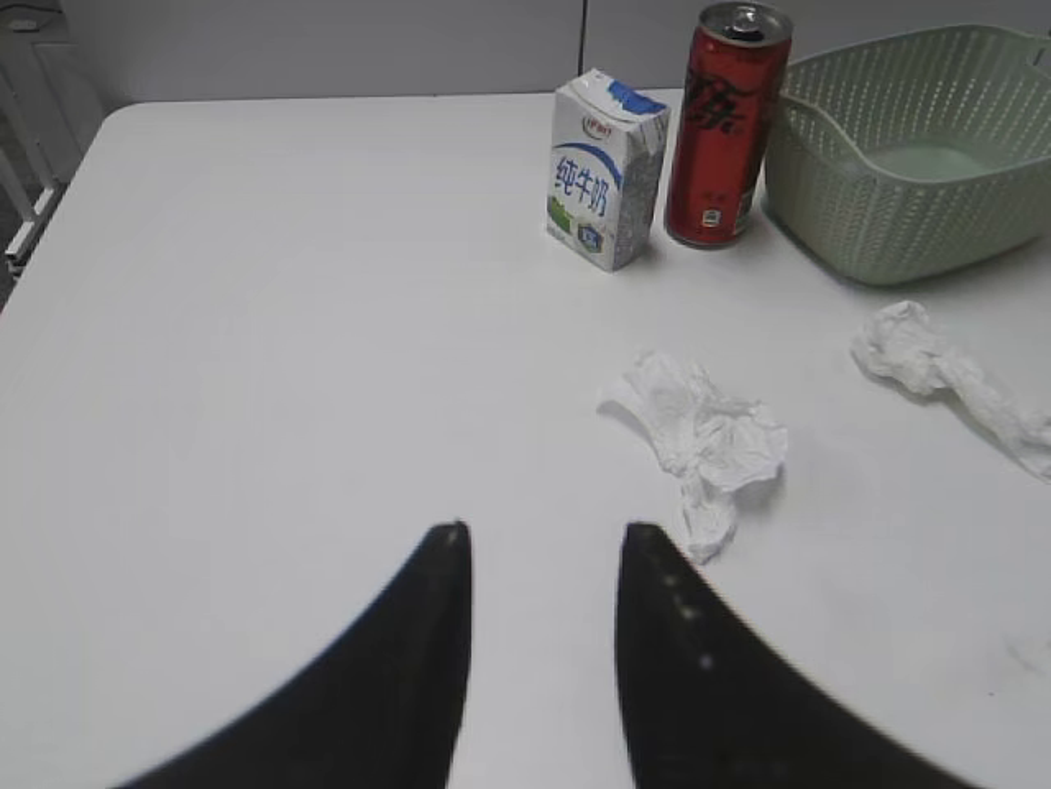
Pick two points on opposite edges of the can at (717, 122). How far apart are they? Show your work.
Actual size ≈ 5.5 cm
Opposite edges: (680, 114), (768, 134)
Apparent size = √((768 − 680)² + (134 − 114)²) = 90 px
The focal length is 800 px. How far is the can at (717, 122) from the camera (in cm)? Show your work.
Depth = focal length × actual size ÷ apparent size = 800 × 5.5 ÷ 90 = 48.9 cm
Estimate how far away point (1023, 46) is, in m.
0.55
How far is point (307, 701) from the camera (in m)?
0.07
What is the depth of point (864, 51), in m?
0.55
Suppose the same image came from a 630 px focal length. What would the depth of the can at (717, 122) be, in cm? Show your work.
Depth = focal length × actual size ÷ apparent size = 630 × 5.5 ÷ 90 = 38.5 cm
